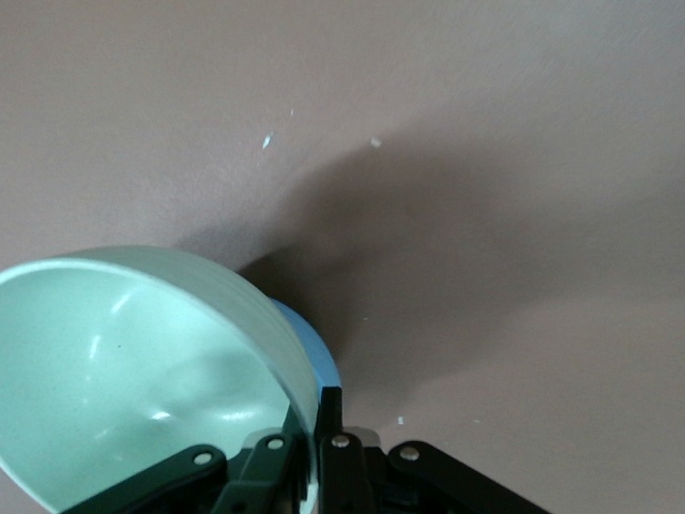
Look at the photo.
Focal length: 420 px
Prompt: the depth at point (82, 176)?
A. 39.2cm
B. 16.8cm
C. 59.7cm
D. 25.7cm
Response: D

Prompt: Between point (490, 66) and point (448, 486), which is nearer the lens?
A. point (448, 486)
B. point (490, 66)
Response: A

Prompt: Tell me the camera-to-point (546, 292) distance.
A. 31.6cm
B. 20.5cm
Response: B

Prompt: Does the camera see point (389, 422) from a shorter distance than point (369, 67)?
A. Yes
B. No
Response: B

